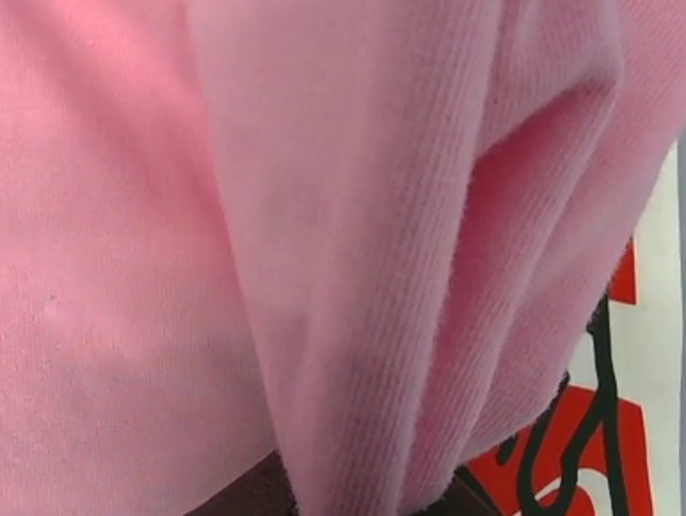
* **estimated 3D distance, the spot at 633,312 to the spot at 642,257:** 18 mm
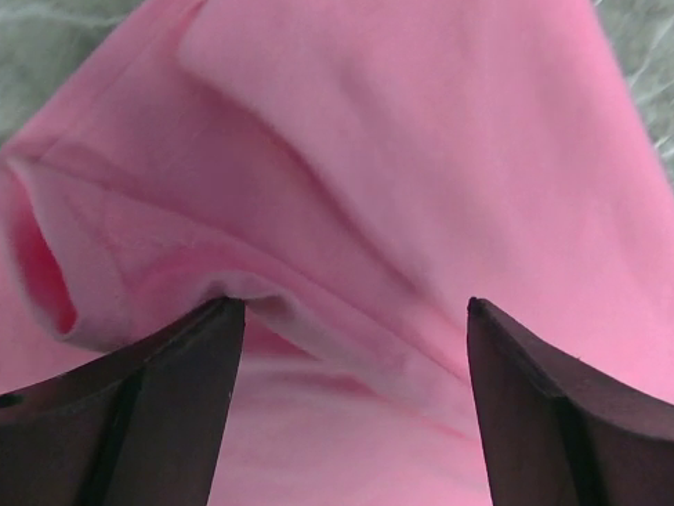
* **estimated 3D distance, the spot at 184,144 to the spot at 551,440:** 108 mm
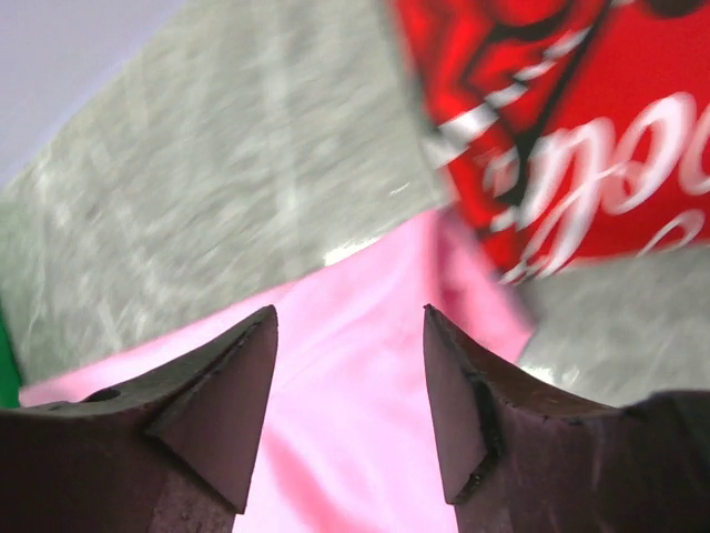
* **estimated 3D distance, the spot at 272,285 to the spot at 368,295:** 77 mm
